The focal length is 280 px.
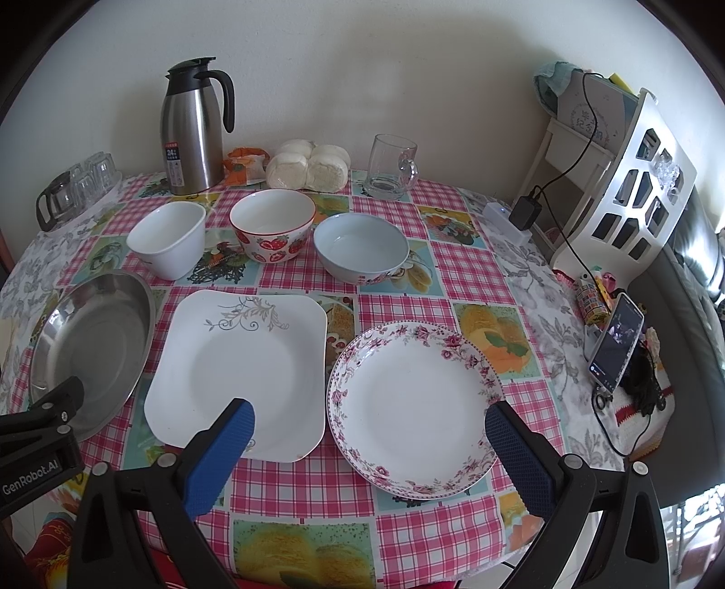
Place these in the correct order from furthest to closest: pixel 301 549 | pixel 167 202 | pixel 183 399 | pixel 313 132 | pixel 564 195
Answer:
pixel 564 195 → pixel 313 132 → pixel 167 202 → pixel 183 399 → pixel 301 549

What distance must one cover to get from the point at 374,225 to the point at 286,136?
0.388m

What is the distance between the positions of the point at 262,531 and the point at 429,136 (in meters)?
0.744

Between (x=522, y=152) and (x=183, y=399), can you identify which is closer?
(x=183, y=399)

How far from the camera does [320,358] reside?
252mm

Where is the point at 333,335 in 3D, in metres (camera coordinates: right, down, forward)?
(-0.037, 0.018, 0.300)

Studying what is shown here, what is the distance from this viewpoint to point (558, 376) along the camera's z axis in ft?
1.053

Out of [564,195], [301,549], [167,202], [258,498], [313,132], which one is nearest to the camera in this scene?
[301,549]

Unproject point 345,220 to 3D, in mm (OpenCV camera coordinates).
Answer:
(-29, -129, 347)

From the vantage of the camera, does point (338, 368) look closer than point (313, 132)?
Yes

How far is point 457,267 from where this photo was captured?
41.0 cm

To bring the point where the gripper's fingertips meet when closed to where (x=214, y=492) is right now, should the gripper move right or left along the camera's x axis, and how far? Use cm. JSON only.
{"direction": "left", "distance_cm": 5.0}

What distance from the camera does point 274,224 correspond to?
0.373 meters

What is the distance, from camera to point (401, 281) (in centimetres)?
36.9

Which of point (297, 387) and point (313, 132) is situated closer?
point (297, 387)

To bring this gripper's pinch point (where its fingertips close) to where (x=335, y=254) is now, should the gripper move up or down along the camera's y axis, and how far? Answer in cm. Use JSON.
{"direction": "up", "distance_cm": 11.7}

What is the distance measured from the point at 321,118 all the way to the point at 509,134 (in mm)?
460

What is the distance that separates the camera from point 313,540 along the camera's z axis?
17.1 cm

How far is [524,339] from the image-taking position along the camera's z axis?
0.349 m

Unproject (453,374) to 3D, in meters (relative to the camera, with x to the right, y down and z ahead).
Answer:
(0.094, 0.060, 0.289)

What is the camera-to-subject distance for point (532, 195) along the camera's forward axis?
438mm

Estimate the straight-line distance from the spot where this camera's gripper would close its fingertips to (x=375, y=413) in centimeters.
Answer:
13.3

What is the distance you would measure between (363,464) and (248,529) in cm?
11.6

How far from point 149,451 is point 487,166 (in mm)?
843

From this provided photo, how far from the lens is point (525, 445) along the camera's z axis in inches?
2.84

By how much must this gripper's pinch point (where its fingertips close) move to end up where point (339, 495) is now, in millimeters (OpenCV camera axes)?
(-25, 113, 73)

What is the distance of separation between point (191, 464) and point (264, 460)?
0.478 feet
